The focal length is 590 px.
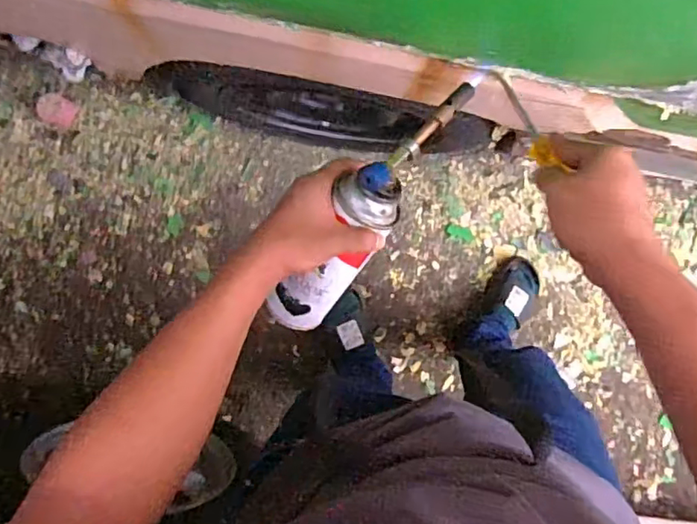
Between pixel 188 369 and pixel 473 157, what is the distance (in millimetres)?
977

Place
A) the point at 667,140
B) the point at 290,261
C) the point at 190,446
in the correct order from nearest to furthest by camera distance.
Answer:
the point at 190,446 < the point at 290,261 < the point at 667,140

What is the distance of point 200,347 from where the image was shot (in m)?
0.446

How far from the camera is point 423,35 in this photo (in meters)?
0.524

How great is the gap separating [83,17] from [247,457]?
84.7 centimetres

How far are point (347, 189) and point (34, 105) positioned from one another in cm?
101.9

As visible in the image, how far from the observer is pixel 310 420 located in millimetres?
1225

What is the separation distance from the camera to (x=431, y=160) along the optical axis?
1.316 meters

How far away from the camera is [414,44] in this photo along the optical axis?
1.748 feet

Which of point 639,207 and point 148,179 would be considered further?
point 148,179

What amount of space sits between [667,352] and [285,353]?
37.82 inches

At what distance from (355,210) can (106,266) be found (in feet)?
3.012

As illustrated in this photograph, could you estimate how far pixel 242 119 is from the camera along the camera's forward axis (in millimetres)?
1254

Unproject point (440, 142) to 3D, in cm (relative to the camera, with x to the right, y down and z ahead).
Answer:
(20.5, -26.5, 128.8)

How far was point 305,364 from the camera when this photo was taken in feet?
4.052

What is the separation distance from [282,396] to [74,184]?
24.28 inches

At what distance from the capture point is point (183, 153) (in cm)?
126.3

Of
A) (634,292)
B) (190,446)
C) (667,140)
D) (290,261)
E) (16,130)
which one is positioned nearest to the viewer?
(634,292)

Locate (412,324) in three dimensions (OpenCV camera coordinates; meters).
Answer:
(0.141, 0.134, 1.300)

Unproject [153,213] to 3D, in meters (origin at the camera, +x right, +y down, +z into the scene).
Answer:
(-0.411, -0.104, 1.262)

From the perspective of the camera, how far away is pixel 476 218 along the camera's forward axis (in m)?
1.301

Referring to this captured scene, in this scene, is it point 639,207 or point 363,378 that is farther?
point 363,378

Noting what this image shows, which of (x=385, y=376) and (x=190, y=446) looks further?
(x=385, y=376)
